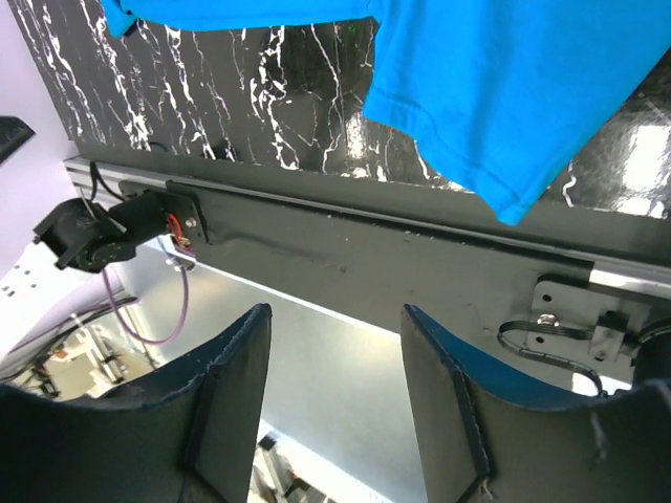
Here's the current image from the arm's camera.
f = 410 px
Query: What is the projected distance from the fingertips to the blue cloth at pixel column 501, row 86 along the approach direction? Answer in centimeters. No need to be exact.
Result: Still 16cm.
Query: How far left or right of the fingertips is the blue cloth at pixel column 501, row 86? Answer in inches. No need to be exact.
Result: That's 4in to the right.
